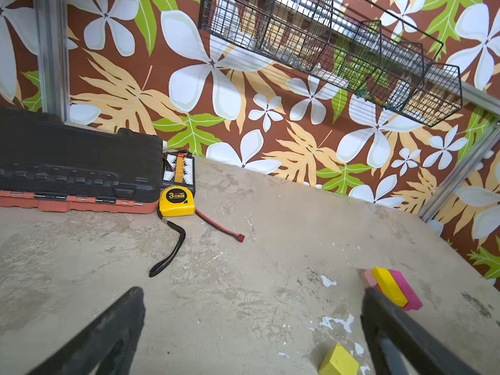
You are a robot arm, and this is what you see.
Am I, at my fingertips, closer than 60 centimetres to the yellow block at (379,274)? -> yes
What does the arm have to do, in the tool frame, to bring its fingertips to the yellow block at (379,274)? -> 22.4 centimetres right; 22.8 centimetres down; 20.7 centimetres forward
